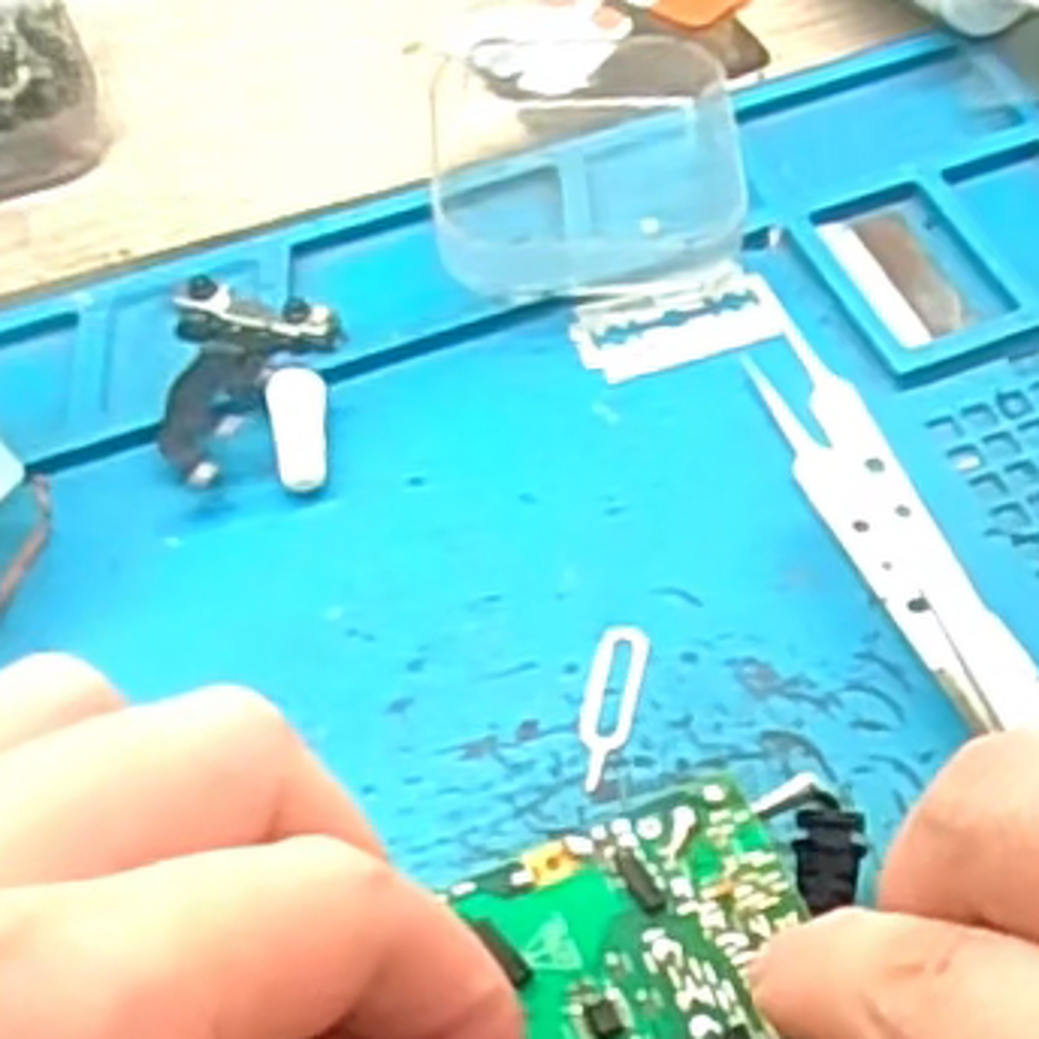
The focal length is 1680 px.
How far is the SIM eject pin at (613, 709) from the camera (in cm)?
28.9
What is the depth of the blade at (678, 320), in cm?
33.7
